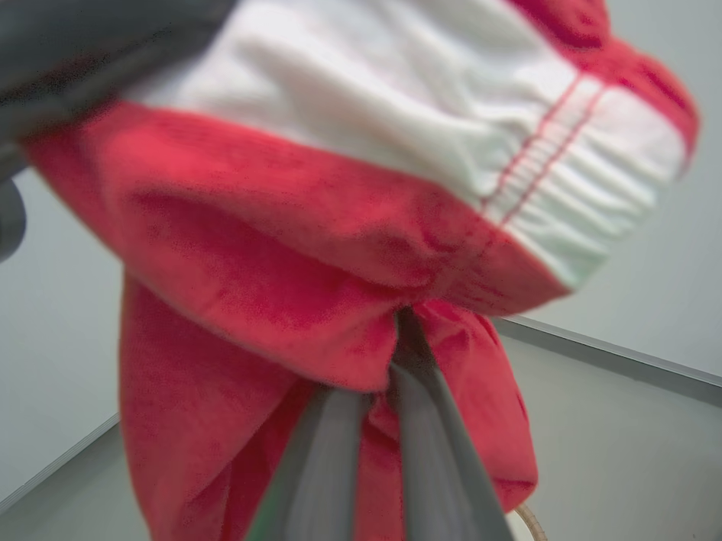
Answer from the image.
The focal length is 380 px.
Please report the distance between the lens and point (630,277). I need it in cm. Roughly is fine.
57 centimeters
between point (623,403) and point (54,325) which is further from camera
Point (623,403)
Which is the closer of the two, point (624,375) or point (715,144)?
Point (715,144)
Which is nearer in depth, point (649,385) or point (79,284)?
Point (79,284)
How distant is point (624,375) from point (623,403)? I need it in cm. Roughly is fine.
7 centimeters
